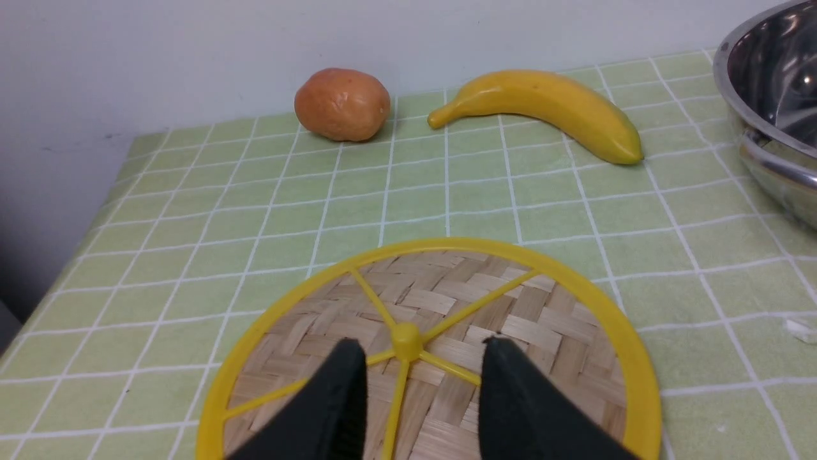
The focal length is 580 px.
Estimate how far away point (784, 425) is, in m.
0.232
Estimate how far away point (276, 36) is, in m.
0.492
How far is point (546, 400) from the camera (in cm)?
8.9
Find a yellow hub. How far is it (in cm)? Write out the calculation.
Position in the image: (406, 339)
Opposite edges: (402, 323), (412, 361)
Size in the image = sqrt((412 - 402)^2 + (361 - 323)^2) = 39 px
Real size: about 1.9 cm
Distance = focal length * real size / size in the image = 580 * 1.9 / 39 = 28.3 cm
